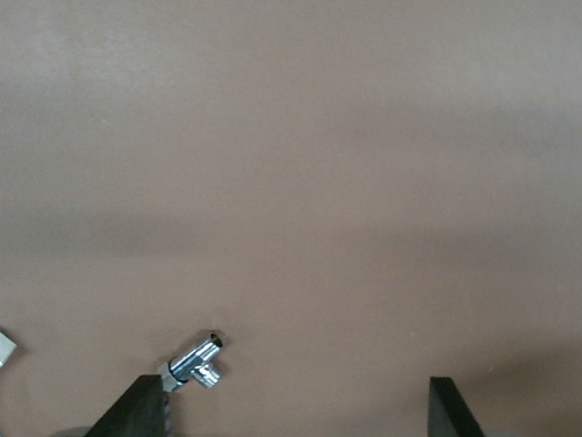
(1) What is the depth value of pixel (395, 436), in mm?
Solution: 418 mm
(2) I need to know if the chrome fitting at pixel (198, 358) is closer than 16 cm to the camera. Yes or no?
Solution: no
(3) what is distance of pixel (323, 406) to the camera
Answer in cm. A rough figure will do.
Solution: 41 cm
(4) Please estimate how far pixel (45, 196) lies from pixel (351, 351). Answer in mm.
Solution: 278 mm
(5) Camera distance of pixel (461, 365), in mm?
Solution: 396 mm
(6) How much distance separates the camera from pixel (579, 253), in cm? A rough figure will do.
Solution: 37 cm
